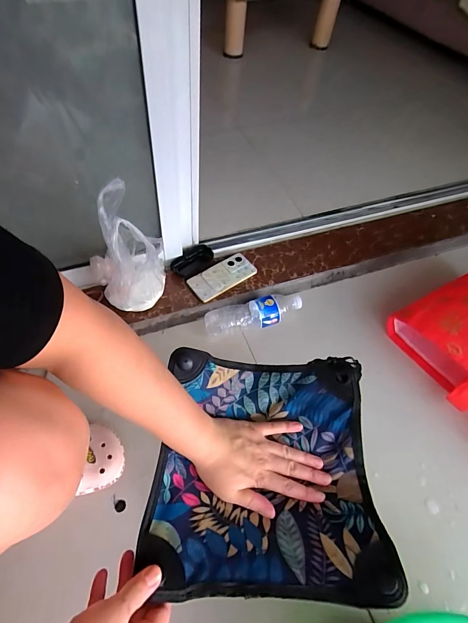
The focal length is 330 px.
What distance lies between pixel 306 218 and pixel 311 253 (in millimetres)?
122

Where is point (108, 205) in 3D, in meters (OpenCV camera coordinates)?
(-0.222, -0.188, 0.555)

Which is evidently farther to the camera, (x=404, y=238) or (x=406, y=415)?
(x=404, y=238)

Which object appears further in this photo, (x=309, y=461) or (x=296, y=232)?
(x=296, y=232)

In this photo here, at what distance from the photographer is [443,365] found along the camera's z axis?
72.4cm

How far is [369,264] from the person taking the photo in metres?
0.872

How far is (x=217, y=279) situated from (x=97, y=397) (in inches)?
19.68

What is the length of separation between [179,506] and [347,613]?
1.165ft

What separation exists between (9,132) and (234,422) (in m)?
0.527

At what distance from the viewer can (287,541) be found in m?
0.397

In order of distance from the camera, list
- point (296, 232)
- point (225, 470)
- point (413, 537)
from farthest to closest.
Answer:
point (296, 232), point (413, 537), point (225, 470)

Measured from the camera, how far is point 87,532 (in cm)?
51.2

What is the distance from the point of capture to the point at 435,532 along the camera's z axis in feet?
1.932

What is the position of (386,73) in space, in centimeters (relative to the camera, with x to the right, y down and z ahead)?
(66.9, -106.2, 147.3)

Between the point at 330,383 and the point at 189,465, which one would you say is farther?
the point at 330,383

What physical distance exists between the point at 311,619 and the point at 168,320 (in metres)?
0.553

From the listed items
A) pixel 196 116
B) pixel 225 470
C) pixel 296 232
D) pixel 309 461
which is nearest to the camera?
pixel 225 470

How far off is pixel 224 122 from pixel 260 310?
3.484 ft

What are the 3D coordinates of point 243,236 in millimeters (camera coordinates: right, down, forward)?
(22, -202, 866)

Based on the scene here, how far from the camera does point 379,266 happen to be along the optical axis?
2.902 feet

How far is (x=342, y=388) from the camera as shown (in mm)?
480

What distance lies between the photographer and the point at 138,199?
648 millimetres

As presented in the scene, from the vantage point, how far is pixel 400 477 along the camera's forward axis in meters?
0.630
